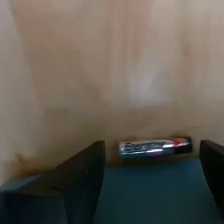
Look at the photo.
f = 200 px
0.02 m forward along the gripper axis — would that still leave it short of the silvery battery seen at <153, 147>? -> No.
